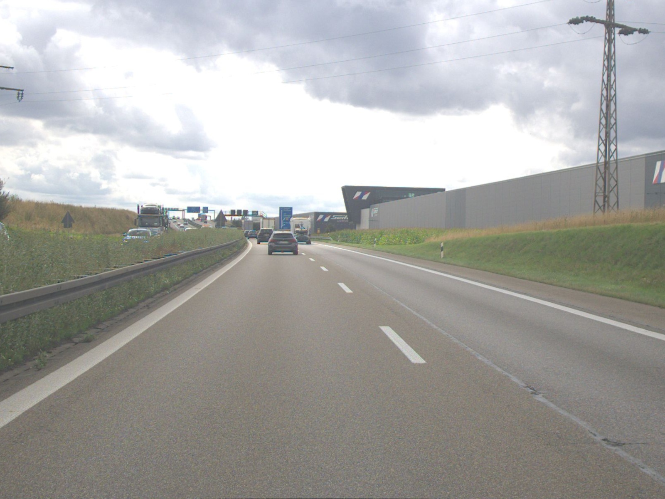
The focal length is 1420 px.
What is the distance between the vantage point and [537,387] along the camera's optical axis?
1392 centimetres

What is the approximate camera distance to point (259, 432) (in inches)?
415

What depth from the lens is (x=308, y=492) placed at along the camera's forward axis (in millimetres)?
8221

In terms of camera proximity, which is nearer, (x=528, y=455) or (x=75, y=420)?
(x=528, y=455)

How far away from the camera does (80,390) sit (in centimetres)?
1330

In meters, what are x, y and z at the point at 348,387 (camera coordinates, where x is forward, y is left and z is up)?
(13.68, -0.15, -1.32)

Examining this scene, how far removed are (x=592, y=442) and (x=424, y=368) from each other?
5365 millimetres

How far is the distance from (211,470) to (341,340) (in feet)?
34.0

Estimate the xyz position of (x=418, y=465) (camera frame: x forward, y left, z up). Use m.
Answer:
(9.25, -0.56, -1.39)

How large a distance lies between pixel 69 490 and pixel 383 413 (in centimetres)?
385

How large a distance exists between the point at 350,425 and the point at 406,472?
221cm

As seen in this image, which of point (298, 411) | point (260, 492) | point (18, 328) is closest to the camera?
point (260, 492)

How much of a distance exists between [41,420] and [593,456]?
4.32 m

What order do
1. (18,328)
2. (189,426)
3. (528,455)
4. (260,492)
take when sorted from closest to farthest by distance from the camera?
(260,492) → (528,455) → (189,426) → (18,328)

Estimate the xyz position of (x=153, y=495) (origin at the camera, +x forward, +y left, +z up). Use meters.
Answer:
(8.16, 1.03, -1.40)

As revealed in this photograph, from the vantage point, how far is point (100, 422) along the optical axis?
11.2 metres

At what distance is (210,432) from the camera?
420 inches

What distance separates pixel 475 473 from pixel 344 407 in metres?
3.34

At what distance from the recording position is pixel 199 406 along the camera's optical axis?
478 inches

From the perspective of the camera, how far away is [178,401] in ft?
41.0

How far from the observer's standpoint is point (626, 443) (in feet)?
33.9

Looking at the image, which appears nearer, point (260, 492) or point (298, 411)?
point (260, 492)

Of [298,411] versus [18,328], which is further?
[18,328]
